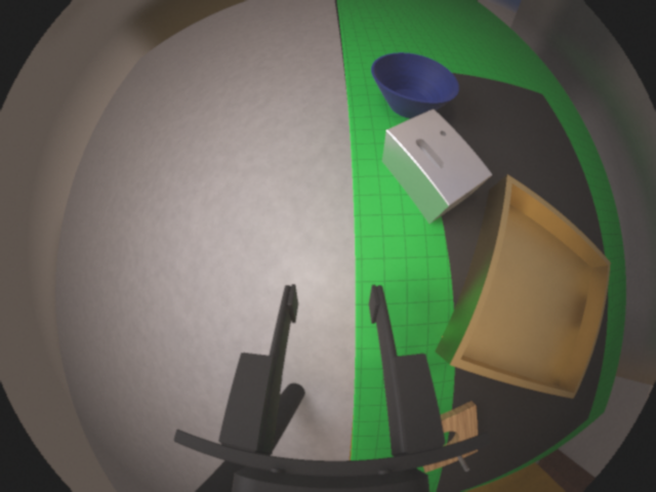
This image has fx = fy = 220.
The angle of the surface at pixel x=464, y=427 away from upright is 90 deg.
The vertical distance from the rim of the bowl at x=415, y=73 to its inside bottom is 44 millimetres.
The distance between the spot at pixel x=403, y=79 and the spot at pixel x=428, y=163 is 152 millimetres.
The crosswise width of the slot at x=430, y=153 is 9 millimetres.
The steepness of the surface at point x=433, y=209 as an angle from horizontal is 90 deg.
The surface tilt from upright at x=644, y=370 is 0 deg.
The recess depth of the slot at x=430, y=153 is 8 millimetres.
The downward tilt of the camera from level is 77 deg.
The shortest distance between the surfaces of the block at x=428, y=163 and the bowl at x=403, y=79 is 9 millimetres.
